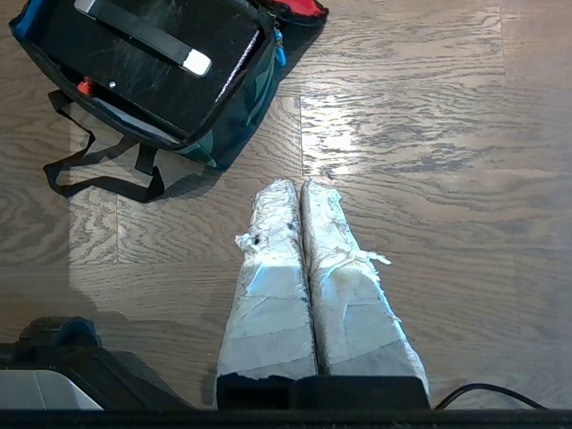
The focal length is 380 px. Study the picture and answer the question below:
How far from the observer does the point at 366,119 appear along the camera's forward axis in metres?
0.62

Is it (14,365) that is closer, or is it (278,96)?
(14,365)

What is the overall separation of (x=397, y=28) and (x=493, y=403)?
0.59m

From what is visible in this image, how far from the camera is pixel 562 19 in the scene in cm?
62.8

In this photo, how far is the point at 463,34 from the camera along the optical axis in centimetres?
62.6

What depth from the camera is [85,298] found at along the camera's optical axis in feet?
1.98

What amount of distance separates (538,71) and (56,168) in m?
0.78

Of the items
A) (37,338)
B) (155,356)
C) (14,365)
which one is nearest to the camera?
(14,365)

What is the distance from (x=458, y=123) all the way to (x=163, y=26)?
1.484 feet

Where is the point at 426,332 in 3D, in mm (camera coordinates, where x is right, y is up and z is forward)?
(210, -180, 598)

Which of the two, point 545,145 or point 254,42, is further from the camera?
point 545,145

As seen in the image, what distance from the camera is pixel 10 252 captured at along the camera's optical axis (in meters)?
0.61

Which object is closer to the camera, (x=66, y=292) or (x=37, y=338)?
(x=37, y=338)

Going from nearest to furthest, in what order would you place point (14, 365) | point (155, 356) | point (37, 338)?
point (14, 365)
point (37, 338)
point (155, 356)

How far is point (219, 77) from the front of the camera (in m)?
0.48

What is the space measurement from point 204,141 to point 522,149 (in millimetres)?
483

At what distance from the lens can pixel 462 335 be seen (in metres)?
0.60

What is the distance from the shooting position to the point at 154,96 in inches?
18.72

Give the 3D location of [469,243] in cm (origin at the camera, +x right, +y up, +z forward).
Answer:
(27.7, -4.5, 60.4)

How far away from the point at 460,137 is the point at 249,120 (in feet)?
1.07

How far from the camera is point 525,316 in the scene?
1.970 feet

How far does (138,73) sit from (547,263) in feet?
2.11

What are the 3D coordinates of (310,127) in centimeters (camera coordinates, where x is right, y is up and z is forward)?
(3.7, 13.7, 61.8)
